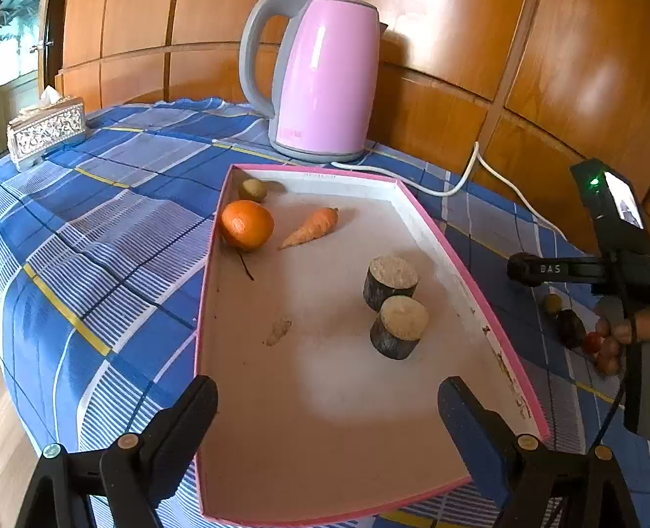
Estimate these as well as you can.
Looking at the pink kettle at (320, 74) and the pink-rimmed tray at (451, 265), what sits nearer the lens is the pink-rimmed tray.
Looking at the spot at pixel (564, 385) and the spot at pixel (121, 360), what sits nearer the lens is the spot at pixel (121, 360).
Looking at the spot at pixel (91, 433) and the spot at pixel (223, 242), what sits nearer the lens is the spot at pixel (91, 433).
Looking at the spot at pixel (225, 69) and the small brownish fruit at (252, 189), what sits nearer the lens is the small brownish fruit at (252, 189).
